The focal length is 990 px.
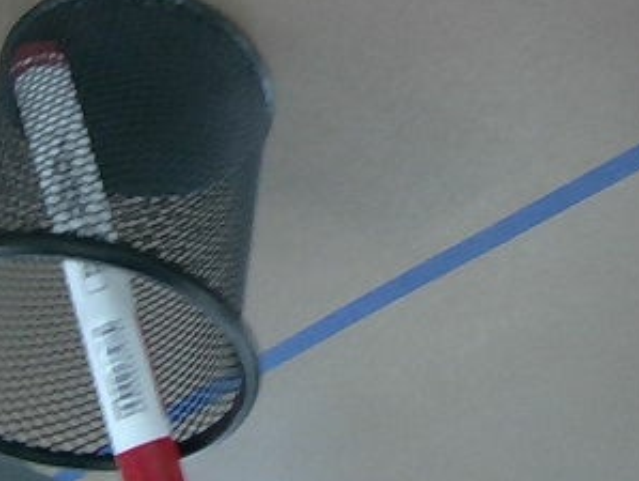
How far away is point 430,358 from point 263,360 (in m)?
0.068

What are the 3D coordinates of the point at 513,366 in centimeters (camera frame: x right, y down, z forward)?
(7.9, 5.1, 40.7)

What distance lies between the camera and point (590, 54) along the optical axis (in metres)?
0.287

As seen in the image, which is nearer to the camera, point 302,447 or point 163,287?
point 163,287

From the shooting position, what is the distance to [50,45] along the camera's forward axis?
265mm

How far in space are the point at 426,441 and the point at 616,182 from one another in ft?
0.569

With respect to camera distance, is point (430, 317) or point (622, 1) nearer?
point (622, 1)

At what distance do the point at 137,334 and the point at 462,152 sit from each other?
13.4cm

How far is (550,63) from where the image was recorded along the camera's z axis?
0.290 meters

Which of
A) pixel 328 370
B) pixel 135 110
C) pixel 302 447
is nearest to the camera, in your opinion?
pixel 135 110

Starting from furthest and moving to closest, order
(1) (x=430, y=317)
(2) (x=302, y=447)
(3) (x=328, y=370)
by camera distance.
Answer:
(2) (x=302, y=447) → (3) (x=328, y=370) → (1) (x=430, y=317)

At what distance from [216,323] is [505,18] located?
0.398 feet

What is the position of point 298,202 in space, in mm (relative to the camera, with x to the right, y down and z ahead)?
(-7, -13, 339)

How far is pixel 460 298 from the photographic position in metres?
0.374

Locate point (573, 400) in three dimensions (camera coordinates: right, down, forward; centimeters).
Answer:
(10.7, 6.7, 42.5)

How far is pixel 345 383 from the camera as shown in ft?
1.378

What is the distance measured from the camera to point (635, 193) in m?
0.329

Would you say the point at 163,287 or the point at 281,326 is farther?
the point at 281,326

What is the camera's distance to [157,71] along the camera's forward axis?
0.257 m

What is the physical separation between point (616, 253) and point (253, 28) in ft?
0.515

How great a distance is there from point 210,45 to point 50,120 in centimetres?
5.0

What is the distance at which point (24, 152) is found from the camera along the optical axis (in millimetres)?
242

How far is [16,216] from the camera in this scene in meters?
0.229
